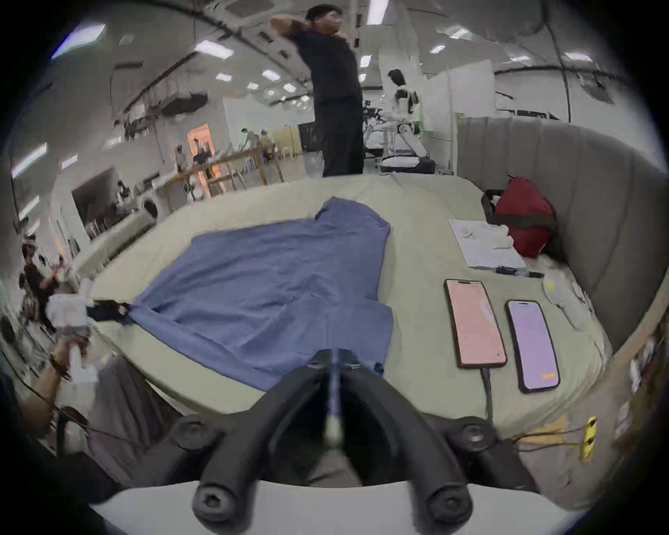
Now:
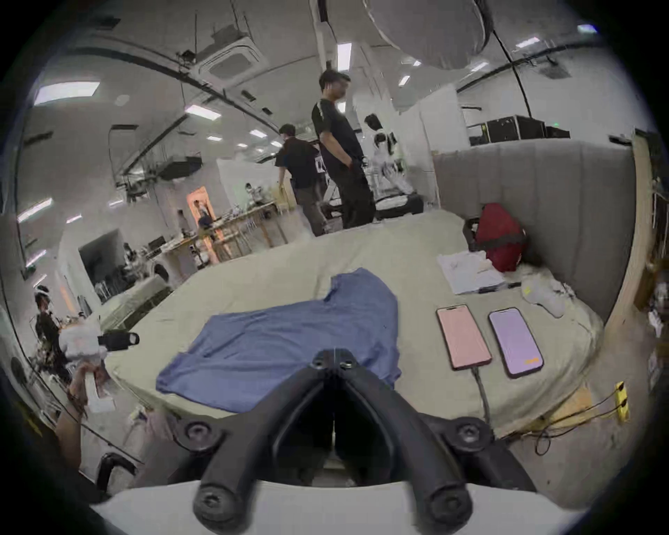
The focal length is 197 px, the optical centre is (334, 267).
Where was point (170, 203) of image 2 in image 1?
[169, 140]
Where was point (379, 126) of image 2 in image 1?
[403, 83]
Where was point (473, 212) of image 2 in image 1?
[495, 184]
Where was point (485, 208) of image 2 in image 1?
[512, 180]
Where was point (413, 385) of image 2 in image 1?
[403, 377]
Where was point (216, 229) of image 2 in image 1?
[212, 165]
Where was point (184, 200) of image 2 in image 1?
[184, 137]
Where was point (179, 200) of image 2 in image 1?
[179, 136]
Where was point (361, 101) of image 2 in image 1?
[387, 57]
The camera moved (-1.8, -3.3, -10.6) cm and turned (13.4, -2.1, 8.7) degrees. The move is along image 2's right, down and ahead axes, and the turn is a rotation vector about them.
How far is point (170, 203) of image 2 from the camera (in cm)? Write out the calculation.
Same point in image 1: (169, 140)
Lens distortion: too large to triangulate
Estimated depth ~ 565.0 cm
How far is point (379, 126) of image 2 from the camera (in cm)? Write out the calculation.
Same point in image 1: (403, 83)
Lens distortion: too large to triangulate
Estimated depth ~ 218.7 cm
